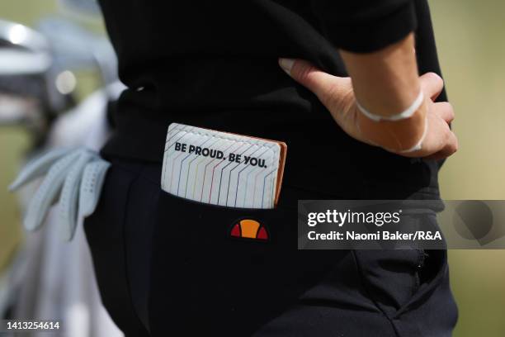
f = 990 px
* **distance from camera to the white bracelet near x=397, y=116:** 35.0 inches
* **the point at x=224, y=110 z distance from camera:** 40.6 inches
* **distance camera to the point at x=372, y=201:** 39.5 inches
